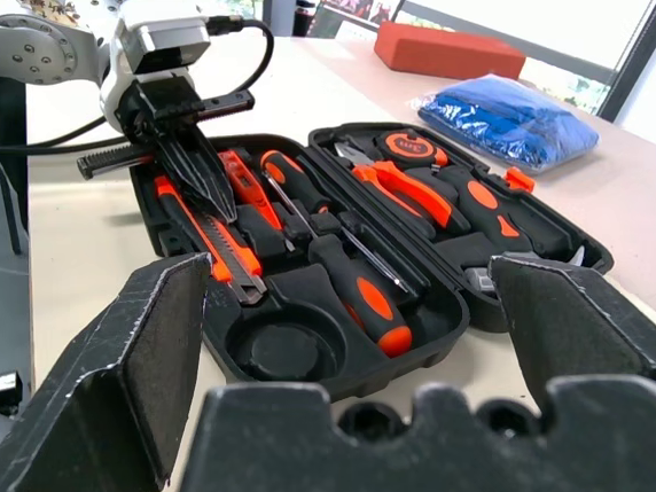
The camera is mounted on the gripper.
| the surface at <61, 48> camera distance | 0.291 m |
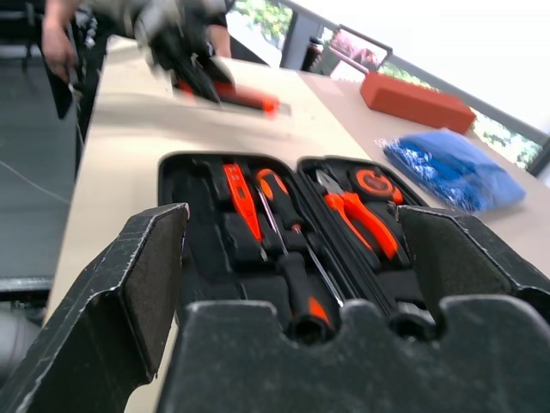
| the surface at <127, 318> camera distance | 0.060 m |
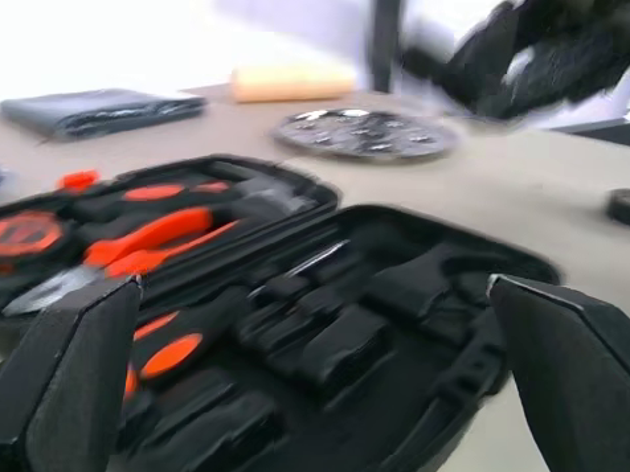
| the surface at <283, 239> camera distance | 0.294 m |
